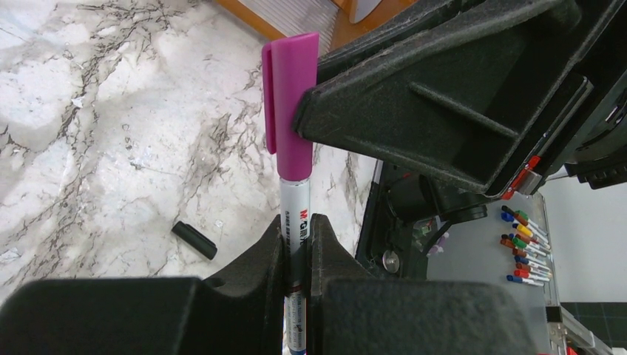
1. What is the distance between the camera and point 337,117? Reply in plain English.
Point 337,117 is at a depth of 3.5 inches.
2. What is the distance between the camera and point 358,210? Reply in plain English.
Point 358,210 is at a depth of 16.1 inches.
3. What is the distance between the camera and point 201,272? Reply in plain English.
Point 201,272 is at a depth of 10.6 inches.
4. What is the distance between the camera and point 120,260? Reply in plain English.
Point 120,260 is at a depth of 9.4 inches.
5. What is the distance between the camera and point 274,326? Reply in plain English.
Point 274,326 is at a depth of 2.9 inches.
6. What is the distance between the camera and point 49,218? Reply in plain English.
Point 49,218 is at a depth of 8.7 inches.
